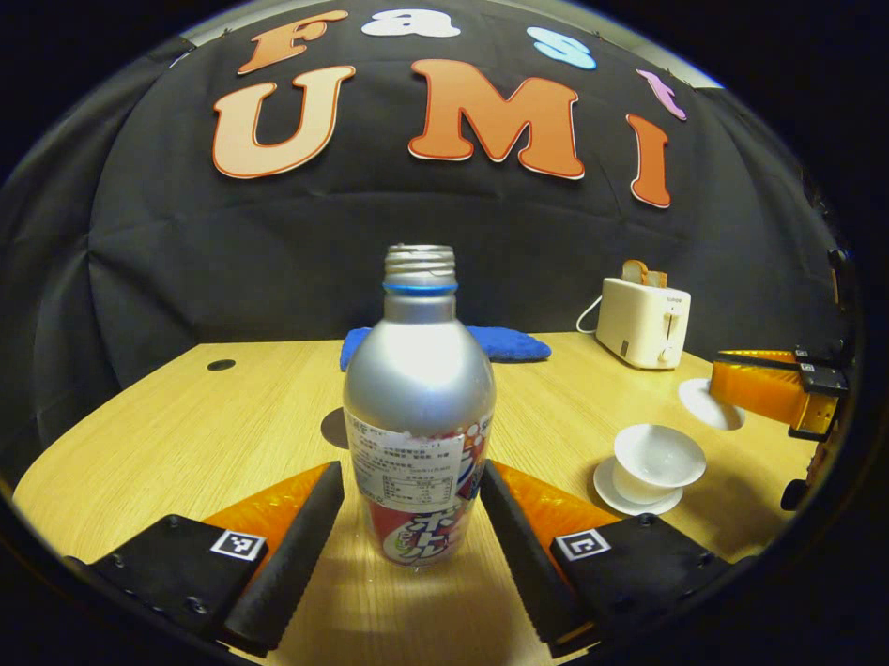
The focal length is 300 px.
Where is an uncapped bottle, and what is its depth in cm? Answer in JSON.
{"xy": [419, 393], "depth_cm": 9.2}
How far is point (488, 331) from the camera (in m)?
0.511
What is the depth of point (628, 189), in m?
0.429
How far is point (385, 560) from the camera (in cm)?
13.6
